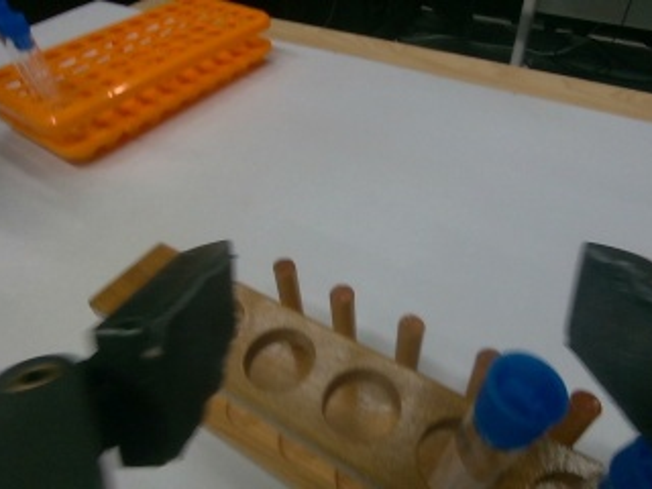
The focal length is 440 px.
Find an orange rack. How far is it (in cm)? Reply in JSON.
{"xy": [141, 66], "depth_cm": 37.6}
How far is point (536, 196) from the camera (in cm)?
31.8
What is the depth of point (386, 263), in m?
0.280
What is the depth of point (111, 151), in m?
0.372
